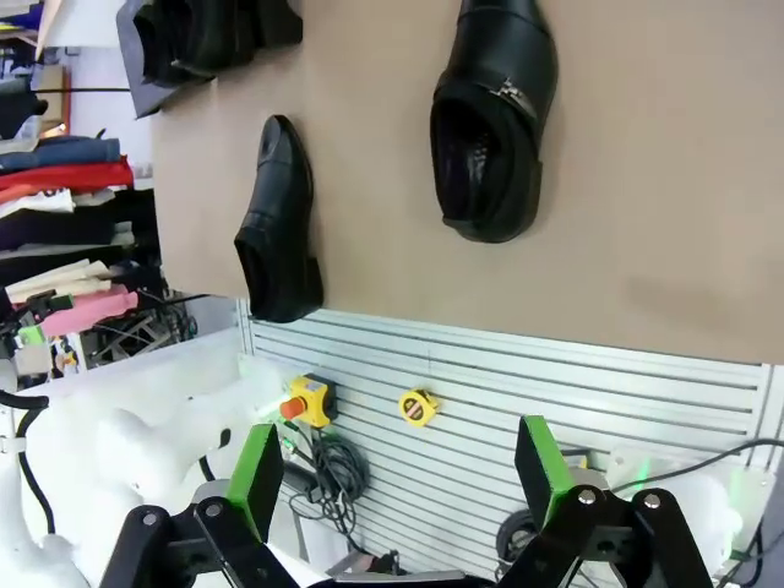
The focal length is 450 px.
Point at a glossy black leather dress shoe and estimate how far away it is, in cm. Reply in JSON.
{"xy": [278, 266], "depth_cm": 52.6}
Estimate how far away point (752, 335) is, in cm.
29.6
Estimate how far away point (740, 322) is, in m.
0.301
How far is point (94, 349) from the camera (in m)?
2.986
